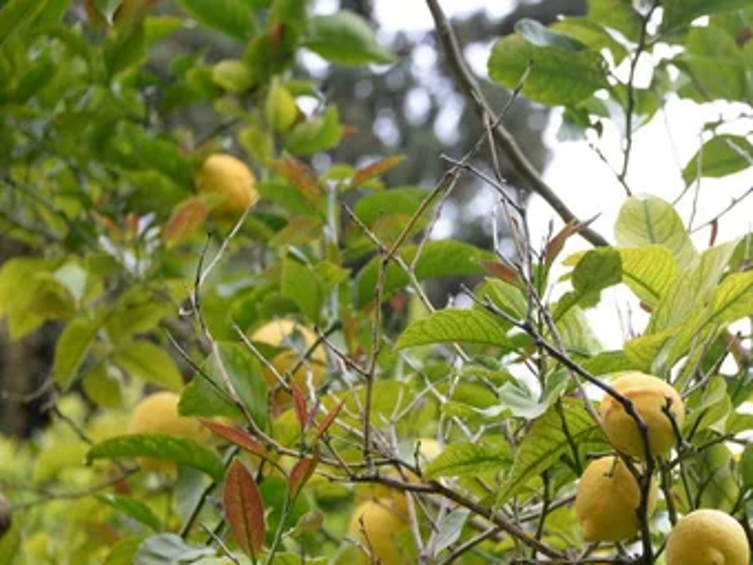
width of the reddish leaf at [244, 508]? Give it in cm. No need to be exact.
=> 3 cm.
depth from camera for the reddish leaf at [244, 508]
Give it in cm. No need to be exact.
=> 150 cm.
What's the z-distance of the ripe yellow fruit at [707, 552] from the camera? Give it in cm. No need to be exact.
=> 136 cm.
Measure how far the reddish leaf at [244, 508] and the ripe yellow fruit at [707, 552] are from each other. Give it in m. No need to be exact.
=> 0.36 m.
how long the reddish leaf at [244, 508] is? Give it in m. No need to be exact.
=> 0.07 m.
